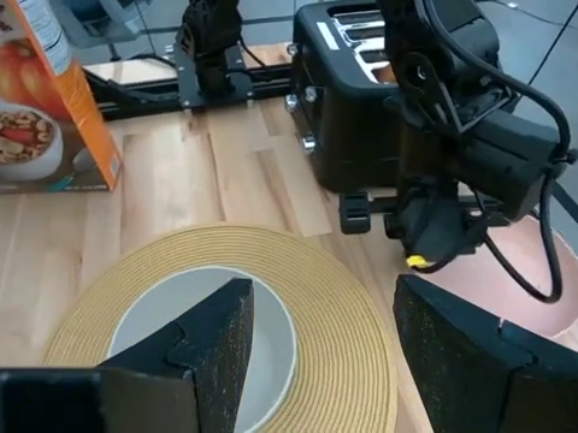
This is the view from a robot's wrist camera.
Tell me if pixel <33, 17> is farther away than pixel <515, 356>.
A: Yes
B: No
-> A
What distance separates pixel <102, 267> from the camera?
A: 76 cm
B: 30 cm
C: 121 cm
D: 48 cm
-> D
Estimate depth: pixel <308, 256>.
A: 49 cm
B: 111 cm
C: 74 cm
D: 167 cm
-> A
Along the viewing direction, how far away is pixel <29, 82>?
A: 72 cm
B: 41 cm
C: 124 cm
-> B
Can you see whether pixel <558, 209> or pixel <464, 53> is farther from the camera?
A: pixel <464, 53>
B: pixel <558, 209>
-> B
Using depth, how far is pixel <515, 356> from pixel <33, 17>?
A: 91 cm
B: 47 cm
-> B
